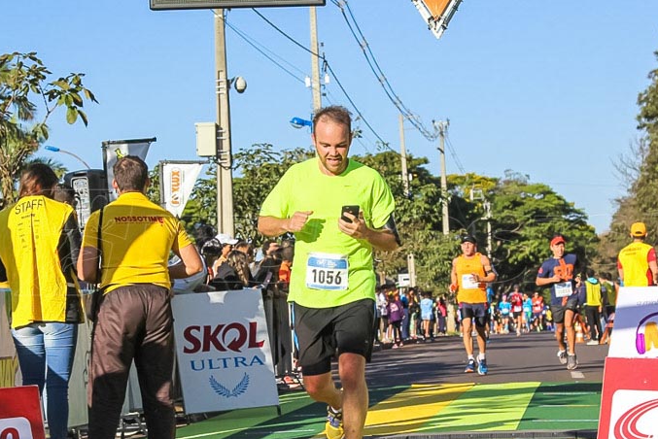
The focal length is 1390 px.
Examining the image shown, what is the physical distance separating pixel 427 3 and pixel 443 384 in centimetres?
848

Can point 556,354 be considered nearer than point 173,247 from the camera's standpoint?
No

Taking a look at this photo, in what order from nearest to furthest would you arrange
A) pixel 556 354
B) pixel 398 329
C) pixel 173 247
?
pixel 173 247
pixel 556 354
pixel 398 329

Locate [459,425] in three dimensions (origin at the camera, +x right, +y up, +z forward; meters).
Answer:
(1.02, -1.61, 10.79)

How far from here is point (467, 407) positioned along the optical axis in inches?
503

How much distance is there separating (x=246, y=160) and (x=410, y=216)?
1507 cm

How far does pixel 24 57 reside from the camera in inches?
640

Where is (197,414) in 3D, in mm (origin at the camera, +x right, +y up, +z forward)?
(-1282, -1906, 13656)

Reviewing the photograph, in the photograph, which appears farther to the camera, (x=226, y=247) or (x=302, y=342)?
(x=226, y=247)

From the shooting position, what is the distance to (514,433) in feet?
31.7

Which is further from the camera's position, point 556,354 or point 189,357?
point 556,354

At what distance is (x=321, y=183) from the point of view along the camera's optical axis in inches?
299

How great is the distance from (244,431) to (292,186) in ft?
15.1

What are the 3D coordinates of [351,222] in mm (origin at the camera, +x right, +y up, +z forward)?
(117, -18, 7256)

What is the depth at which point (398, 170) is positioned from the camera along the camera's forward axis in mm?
69768

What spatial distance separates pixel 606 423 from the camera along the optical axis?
565cm

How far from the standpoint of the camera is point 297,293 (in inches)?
296

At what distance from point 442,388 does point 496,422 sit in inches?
188

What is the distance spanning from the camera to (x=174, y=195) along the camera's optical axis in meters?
22.0

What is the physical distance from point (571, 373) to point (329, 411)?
28.6ft

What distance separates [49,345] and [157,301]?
837mm

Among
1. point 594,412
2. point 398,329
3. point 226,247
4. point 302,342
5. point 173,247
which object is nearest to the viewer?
point 302,342

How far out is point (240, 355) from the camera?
1257cm
